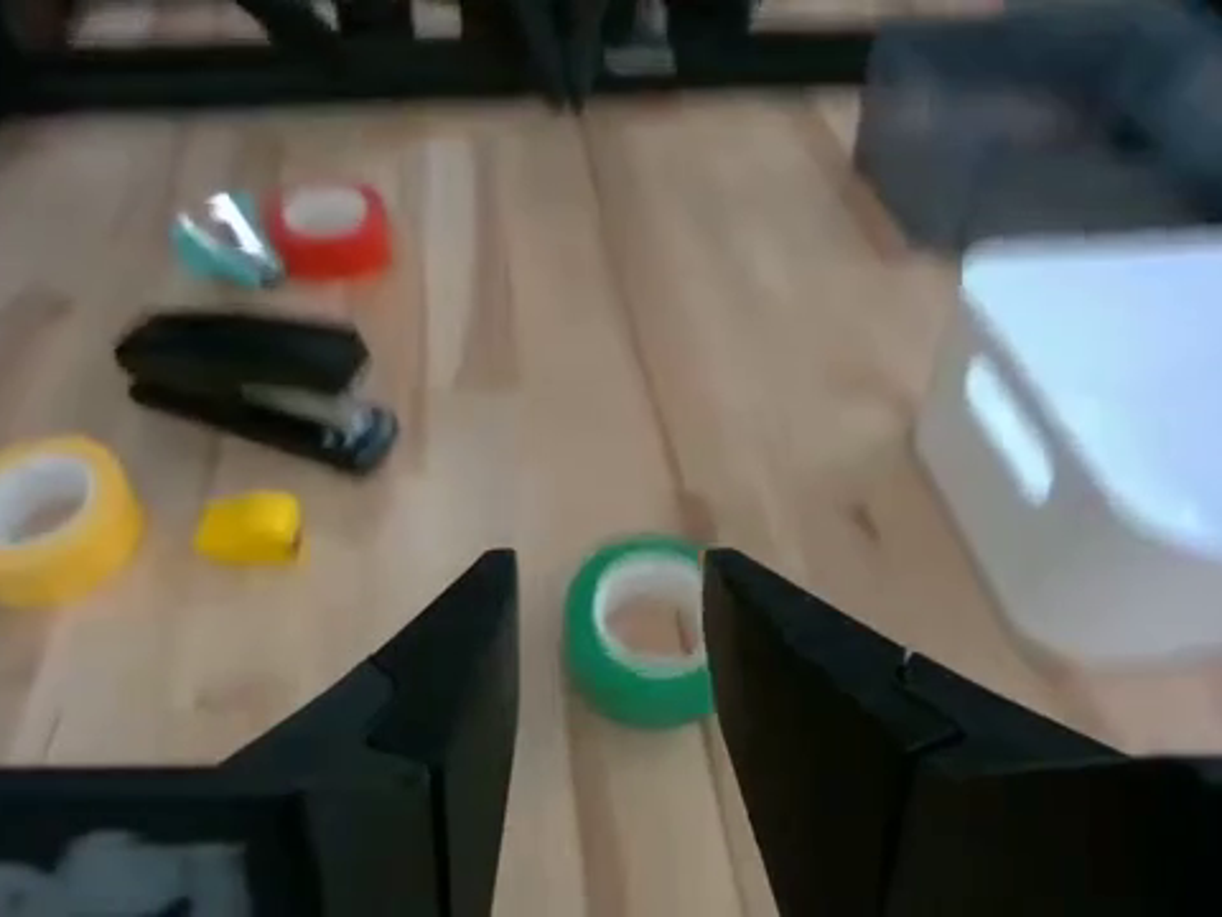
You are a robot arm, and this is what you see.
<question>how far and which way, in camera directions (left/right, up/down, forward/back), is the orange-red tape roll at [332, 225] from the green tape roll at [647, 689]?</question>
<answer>144 mm to the left / 194 mm up / 176 mm forward</answer>
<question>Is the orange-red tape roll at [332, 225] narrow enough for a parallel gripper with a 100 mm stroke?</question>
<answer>Yes</answer>
